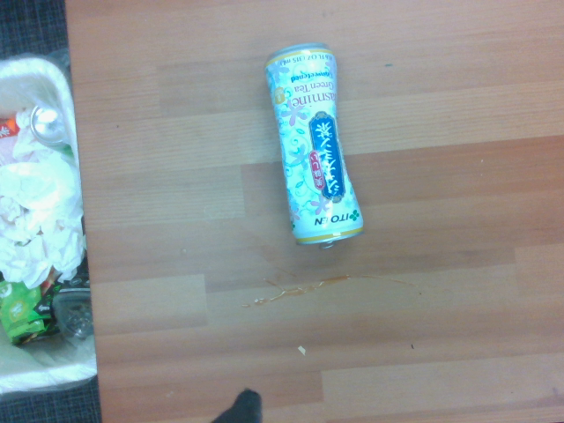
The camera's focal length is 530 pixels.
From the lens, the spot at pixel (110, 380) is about 42.2 cm away.
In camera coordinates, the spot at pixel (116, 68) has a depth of 42.6 cm.
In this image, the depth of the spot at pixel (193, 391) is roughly 42.1 cm.
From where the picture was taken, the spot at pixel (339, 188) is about 37.6 cm away.
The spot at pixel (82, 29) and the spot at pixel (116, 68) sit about 4.1 cm from each other.
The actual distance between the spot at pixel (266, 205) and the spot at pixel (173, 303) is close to 10.7 cm.
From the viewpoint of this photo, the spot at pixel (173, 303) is 42.3 cm away.
